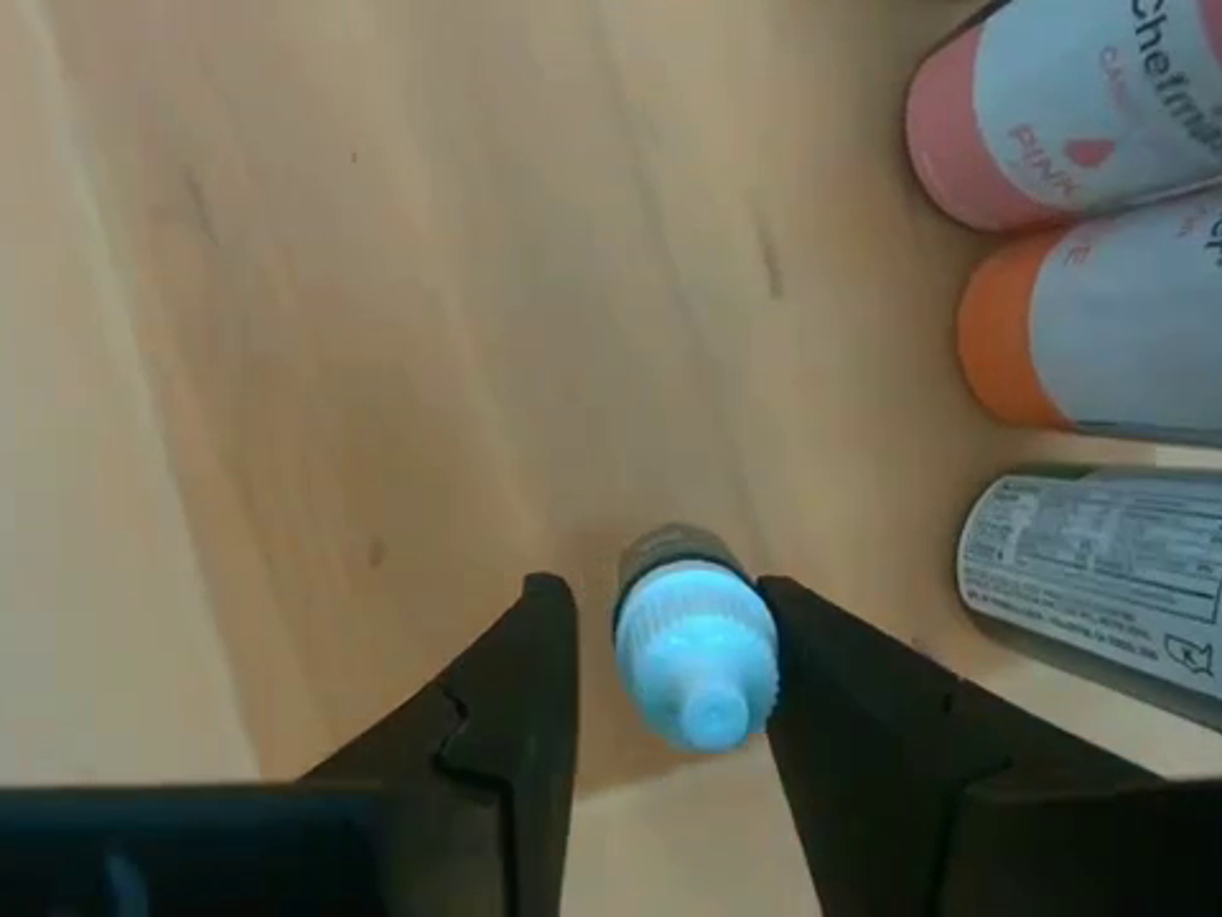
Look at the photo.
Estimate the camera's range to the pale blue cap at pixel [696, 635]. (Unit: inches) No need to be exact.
3 inches
